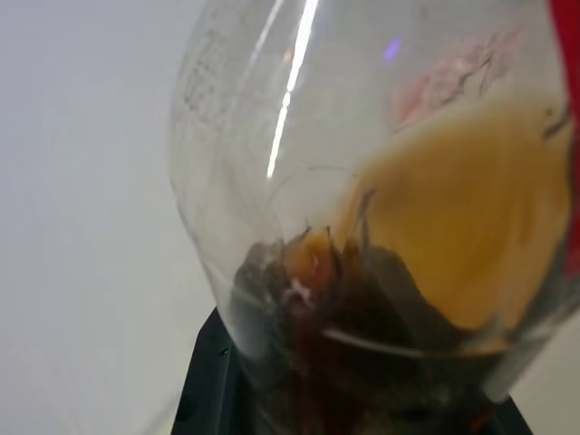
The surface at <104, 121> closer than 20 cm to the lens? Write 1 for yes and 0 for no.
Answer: 0
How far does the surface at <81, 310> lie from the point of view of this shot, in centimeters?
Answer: 50.3 cm
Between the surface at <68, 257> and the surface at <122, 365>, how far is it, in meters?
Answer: 0.177 m
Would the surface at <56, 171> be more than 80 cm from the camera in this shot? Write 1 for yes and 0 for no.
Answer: 0
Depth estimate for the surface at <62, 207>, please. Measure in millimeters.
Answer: 486 mm
